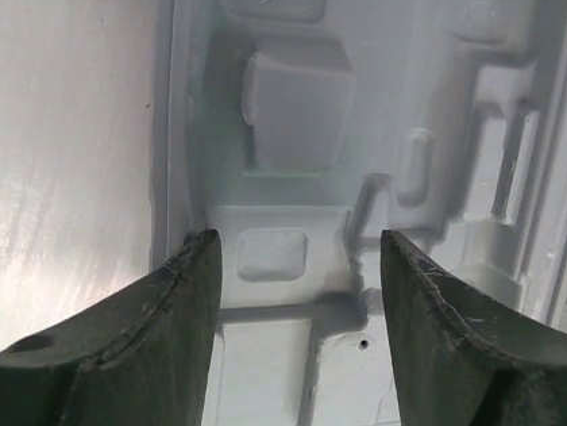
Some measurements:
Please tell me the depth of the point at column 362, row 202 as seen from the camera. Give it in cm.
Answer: Approx. 15.7cm.
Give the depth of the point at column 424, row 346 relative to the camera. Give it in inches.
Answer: Approx. 3.8in.
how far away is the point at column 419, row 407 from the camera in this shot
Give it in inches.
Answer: Approx. 4.0in.
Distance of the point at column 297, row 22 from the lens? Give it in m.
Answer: Approx. 0.135m.
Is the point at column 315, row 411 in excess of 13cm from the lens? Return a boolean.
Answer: True
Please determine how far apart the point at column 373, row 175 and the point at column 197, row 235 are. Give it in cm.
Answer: Approx. 5.4cm.
